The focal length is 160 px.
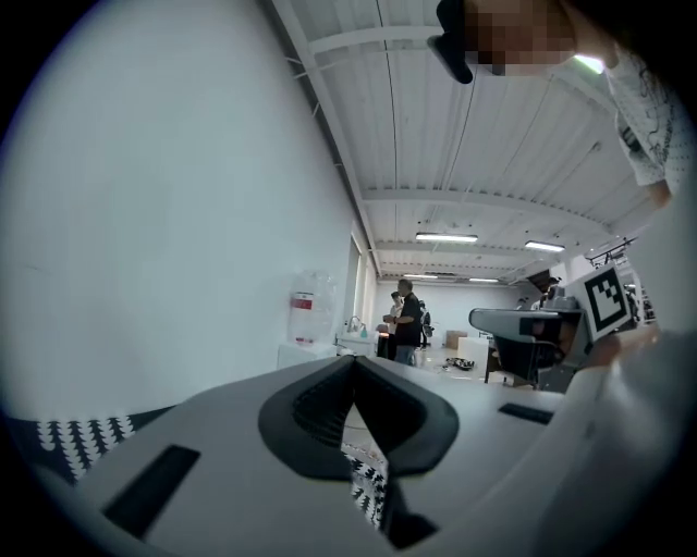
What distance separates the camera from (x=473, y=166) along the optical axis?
4.967 ft

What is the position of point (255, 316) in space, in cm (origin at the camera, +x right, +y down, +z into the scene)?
(-48.2, 19.5, 75.6)

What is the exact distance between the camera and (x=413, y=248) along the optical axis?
3.740m

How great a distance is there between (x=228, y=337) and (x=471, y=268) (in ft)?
18.490

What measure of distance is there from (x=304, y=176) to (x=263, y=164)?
0.454 metres

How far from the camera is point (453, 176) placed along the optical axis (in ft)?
5.732

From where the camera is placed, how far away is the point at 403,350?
6.663 ft

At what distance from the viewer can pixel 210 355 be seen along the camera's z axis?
1.636 feet

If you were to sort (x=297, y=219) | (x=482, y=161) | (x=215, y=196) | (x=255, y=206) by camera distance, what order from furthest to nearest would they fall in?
(x=482, y=161) → (x=297, y=219) → (x=255, y=206) → (x=215, y=196)

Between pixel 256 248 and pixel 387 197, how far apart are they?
1992 mm

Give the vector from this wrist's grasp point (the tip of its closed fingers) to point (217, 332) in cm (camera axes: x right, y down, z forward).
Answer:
(-54.5, 16.8, 43.0)

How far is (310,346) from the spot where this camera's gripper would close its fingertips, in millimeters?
929

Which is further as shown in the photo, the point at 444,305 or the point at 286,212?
the point at 444,305

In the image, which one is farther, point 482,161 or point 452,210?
point 452,210

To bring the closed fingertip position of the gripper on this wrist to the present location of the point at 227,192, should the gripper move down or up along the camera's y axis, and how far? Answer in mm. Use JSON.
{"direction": "up", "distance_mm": 411}

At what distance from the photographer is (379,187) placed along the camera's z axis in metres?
2.205

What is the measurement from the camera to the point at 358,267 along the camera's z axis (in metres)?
3.805

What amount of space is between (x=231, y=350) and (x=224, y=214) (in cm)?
58.3

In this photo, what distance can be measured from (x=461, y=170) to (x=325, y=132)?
166.9 centimetres

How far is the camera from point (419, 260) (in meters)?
4.431

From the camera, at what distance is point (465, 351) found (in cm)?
338.9

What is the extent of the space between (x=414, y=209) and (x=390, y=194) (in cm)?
65.2

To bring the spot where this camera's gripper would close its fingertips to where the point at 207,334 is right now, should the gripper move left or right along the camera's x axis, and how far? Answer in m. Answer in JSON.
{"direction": "left", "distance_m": 0.557}

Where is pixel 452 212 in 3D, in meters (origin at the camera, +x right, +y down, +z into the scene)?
(1.739, -1.112, 2.456)

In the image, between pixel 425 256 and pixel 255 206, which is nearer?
pixel 255 206

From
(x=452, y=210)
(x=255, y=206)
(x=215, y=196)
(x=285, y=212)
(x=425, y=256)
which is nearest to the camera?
(x=215, y=196)

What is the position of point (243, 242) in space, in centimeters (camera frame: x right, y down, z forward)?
(-49.1, -16.3, 67.0)
